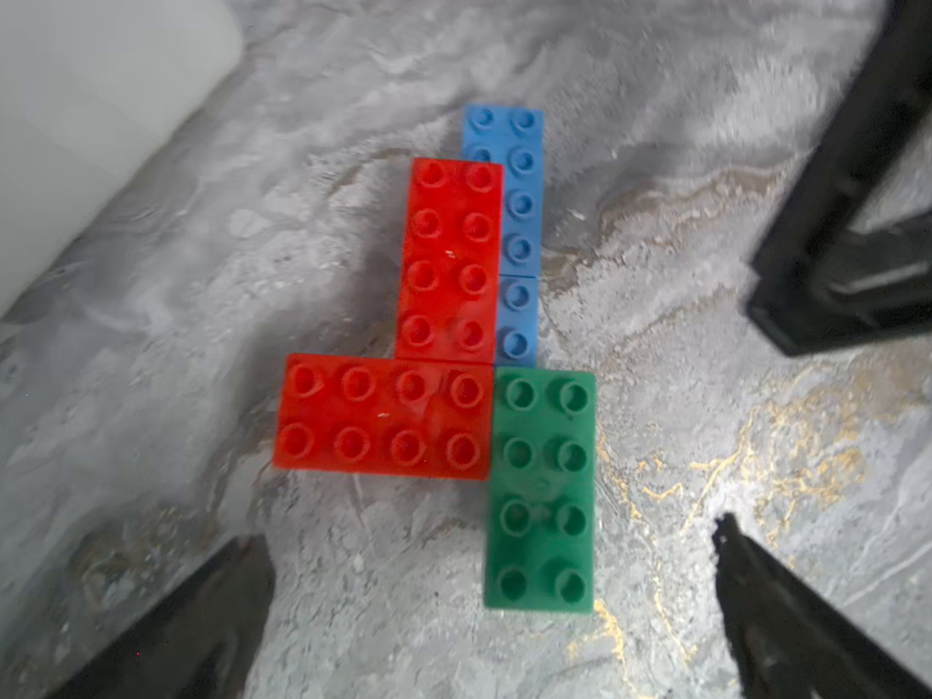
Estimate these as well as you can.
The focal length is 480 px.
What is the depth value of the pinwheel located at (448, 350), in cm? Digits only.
14.6
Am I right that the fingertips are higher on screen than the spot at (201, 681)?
yes
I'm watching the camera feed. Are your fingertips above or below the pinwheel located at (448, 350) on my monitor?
below
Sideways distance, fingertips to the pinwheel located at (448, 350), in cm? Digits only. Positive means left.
1.4
